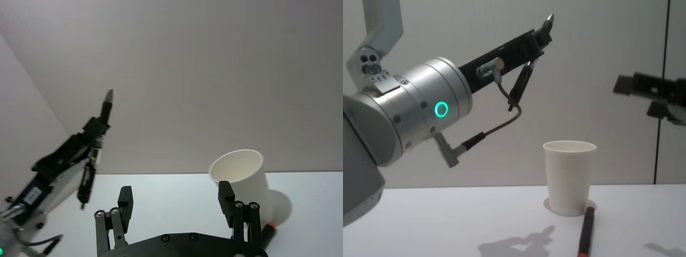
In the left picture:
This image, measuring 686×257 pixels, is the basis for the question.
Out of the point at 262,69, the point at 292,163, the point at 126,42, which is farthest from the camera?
the point at 126,42

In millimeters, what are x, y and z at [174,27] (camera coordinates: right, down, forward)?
(9, -194, 403)

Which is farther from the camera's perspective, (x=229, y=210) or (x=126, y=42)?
(x=126, y=42)

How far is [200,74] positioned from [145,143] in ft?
1.031

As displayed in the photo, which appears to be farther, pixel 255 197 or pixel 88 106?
pixel 88 106

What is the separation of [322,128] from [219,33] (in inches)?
9.55

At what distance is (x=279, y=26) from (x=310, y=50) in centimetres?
5.8

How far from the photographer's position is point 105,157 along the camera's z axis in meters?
0.843

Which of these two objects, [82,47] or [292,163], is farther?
[82,47]

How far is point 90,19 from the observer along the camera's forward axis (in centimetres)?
50.0

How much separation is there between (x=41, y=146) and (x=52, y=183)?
24.64 inches

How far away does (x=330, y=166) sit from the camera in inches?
15.32

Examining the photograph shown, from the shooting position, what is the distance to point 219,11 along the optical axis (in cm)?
34.7

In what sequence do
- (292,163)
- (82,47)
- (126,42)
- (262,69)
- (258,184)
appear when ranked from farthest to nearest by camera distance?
(82,47) > (126,42) > (292,163) > (262,69) > (258,184)

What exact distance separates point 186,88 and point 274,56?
0.188m

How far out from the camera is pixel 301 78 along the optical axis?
0.337 meters

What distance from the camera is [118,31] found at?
0.478m

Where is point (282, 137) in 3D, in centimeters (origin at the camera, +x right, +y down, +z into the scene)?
(21.9, 1.7, 41.0)

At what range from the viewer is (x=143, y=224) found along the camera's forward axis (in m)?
0.517

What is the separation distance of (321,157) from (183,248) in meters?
0.397

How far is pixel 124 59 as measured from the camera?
513 mm

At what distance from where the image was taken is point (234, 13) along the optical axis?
13.28 inches

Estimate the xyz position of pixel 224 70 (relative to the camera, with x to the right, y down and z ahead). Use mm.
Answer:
(103, -110, 397)
